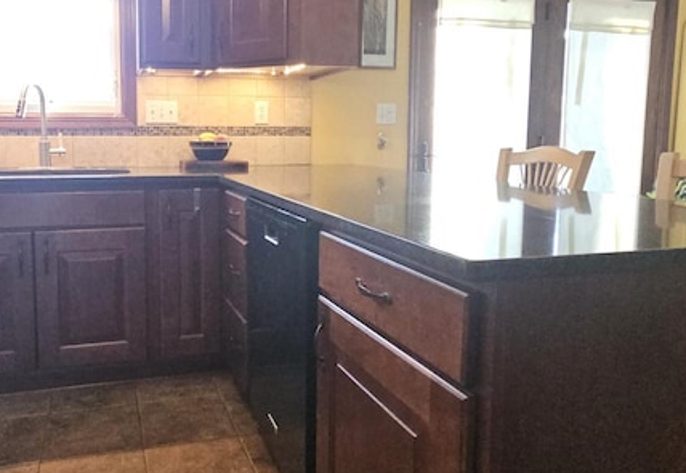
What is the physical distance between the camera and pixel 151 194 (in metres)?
2.36

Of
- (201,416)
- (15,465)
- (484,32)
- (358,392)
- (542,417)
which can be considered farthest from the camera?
(484,32)

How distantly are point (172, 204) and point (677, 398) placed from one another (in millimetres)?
1876

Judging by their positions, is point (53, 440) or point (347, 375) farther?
point (53, 440)

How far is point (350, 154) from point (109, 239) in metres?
1.41

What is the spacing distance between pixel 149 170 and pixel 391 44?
1495 millimetres

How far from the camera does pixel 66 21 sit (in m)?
2.69

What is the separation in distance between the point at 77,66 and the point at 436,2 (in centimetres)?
194

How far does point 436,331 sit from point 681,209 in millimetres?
809

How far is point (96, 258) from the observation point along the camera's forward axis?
232 centimetres

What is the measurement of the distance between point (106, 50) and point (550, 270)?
254cm

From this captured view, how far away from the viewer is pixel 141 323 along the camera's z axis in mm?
2418

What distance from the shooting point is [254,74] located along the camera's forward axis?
9.67 feet

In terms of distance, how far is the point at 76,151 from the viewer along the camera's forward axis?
2743mm

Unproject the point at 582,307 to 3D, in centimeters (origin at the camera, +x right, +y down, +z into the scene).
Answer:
(34, 10, 91)

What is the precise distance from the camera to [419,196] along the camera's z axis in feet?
5.29

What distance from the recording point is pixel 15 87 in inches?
105

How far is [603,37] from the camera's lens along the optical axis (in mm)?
3704

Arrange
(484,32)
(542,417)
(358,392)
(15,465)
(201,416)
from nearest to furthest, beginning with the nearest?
(542,417), (358,392), (15,465), (201,416), (484,32)

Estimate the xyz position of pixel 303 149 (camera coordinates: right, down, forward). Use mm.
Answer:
(-207, -452, 3127)

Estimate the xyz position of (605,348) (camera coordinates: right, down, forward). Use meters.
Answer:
(0.38, 0.16, 0.93)

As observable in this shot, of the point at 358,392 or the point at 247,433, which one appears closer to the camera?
the point at 358,392
